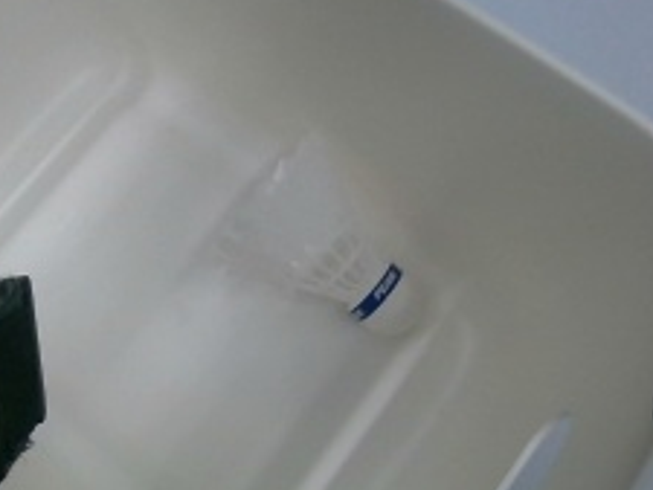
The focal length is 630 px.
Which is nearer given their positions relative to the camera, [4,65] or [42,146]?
[4,65]

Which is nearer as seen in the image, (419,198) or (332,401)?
(419,198)

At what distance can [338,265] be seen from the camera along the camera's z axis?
26.2cm

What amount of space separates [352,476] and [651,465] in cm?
16.3

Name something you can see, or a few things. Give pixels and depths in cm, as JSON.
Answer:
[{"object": "shuttlecock", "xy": [332, 256], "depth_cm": 26.5}]

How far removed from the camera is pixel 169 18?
0.24 metres

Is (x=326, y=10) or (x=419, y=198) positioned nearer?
(x=326, y=10)

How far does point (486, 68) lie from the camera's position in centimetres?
14.6

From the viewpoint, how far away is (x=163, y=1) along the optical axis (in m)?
0.23

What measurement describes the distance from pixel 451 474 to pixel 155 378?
128mm

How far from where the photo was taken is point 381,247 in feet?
0.87

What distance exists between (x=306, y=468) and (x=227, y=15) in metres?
0.17

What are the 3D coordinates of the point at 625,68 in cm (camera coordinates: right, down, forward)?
(13.8, -8.2, 30.0)

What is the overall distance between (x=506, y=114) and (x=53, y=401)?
216 millimetres

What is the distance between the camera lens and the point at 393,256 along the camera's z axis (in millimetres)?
265

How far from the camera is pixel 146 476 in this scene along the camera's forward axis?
0.25 m

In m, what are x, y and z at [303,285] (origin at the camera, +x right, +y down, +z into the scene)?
(-0.010, 0.017, 0.269)

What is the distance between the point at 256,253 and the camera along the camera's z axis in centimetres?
27.5
